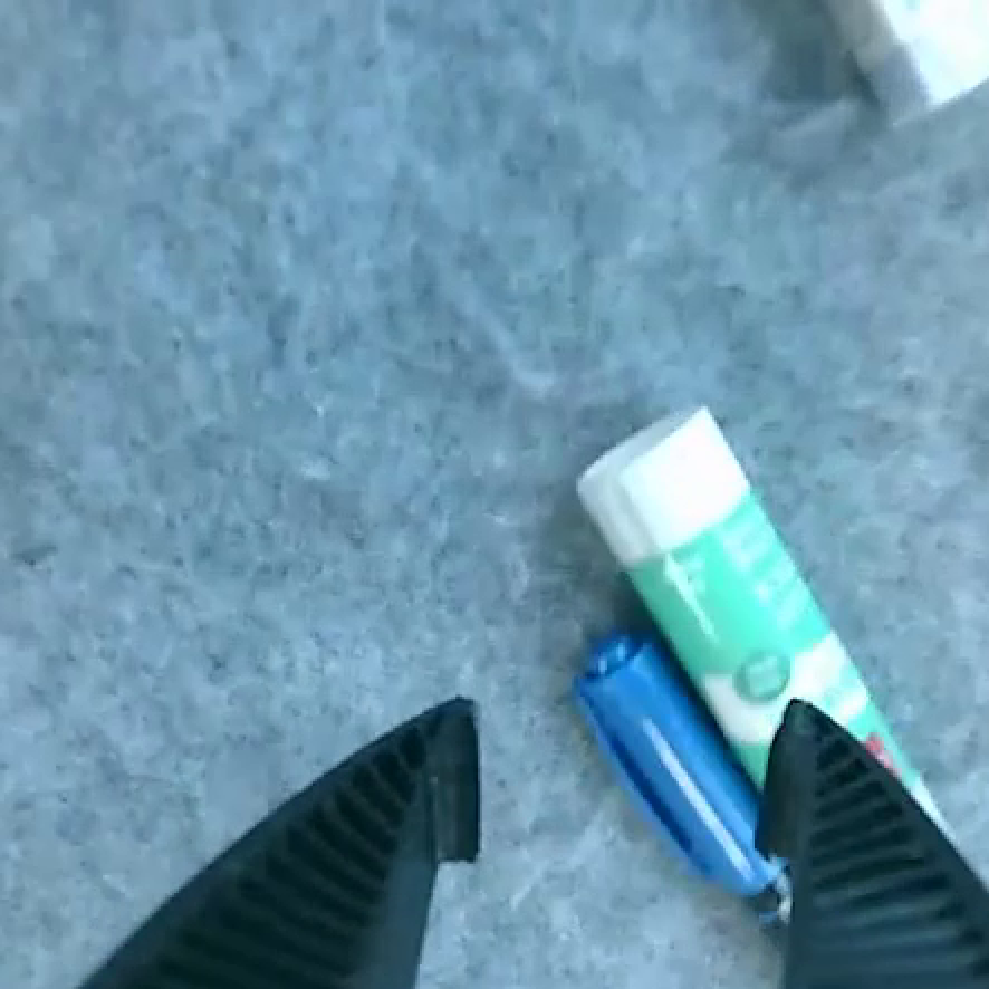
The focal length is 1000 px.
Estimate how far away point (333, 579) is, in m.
0.138
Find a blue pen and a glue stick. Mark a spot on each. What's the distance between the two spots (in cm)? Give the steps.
Blue pen: pixel (677, 773), depth ≈ 13.7 cm
Glue stick: pixel (749, 599), depth ≈ 13.0 cm
Difference in the image plane ≈ 2.6 cm
Depth difference = 13.7 - 13.0 = 0.7 cm
Total distance = √(difference in the image plane² + depth difference²) = √(2.6² + 0.7²) = 2.7 cm
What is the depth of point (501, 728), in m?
0.144
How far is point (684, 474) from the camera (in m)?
0.127
